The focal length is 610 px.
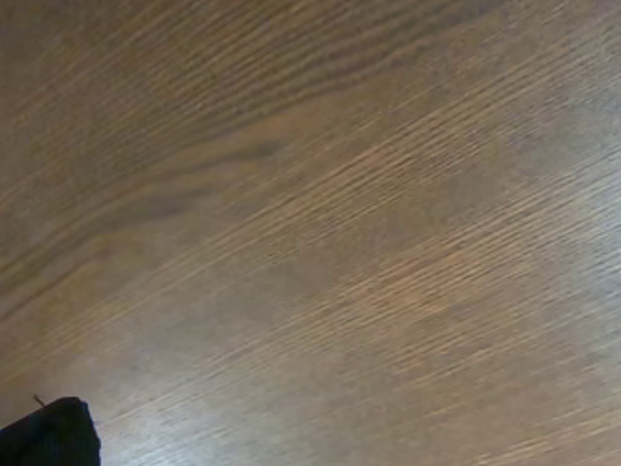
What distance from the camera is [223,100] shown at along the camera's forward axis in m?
0.25

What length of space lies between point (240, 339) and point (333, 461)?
8.2 centimetres

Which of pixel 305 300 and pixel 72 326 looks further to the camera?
pixel 72 326

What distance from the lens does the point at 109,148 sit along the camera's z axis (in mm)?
269

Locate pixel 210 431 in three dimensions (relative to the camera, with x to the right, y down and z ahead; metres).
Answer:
(-0.050, 0.101, 0.323)

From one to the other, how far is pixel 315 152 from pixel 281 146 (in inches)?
0.55

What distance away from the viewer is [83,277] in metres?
0.30

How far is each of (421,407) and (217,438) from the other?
0.357ft

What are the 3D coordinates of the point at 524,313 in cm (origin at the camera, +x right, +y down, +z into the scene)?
(9.4, 3.5, 25.7)

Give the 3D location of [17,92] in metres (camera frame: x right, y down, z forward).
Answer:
(-0.122, -0.059, 0.268)

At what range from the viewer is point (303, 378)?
29.7cm

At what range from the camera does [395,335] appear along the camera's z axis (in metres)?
0.28

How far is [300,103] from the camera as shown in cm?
24.1

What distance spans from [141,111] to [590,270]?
0.648ft

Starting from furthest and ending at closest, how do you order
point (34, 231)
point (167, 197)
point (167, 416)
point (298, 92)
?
point (167, 416) → point (34, 231) → point (167, 197) → point (298, 92)

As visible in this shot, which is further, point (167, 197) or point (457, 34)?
point (167, 197)

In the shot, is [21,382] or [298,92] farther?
[21,382]

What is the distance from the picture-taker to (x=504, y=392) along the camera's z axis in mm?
275

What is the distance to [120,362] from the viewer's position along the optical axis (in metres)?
0.32

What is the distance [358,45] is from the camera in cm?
22.7

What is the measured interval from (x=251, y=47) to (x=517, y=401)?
0.20 meters

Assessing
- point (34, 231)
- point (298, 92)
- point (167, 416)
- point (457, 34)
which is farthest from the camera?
point (167, 416)
